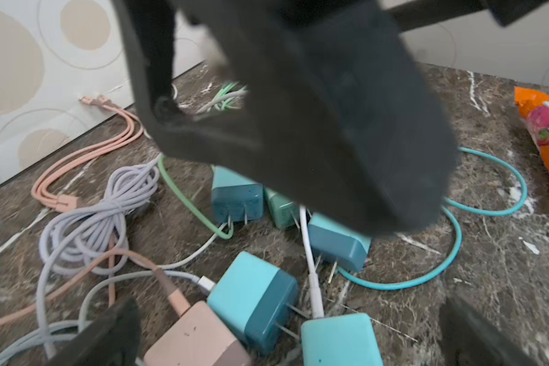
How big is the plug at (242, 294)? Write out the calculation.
Real size ~ 4.8 cm
Endpoints: (218, 281), (285, 319)
Size in the image = sqrt((285 - 218)**2 + (319 - 281)**2) = 77 px
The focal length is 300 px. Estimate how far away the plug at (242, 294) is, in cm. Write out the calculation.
Distance = focal length * real size / size in the image = 300 * 4.8 / 77 = 18.7 cm
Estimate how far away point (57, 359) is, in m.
0.068
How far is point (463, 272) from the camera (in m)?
0.216
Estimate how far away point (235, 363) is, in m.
0.164
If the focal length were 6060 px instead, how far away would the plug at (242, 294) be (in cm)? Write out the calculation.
Distance = focal length * real size / size in the image = 6060 * 4.8 / 77 = 377.8 cm
